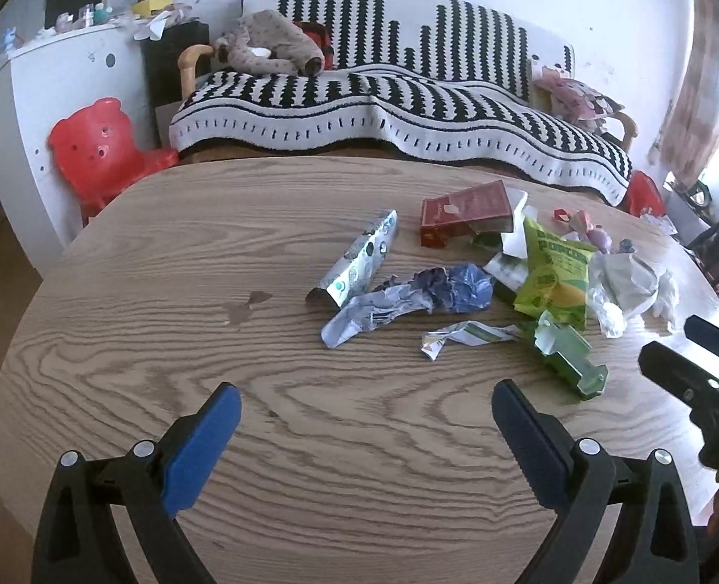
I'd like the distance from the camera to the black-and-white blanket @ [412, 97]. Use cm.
74.2 cm

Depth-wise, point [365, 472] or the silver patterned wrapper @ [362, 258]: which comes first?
Point [365, 472]

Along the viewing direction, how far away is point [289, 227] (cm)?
29.8 cm

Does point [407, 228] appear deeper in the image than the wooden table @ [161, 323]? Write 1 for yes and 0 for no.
1

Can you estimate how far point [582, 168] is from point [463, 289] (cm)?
100.3 cm

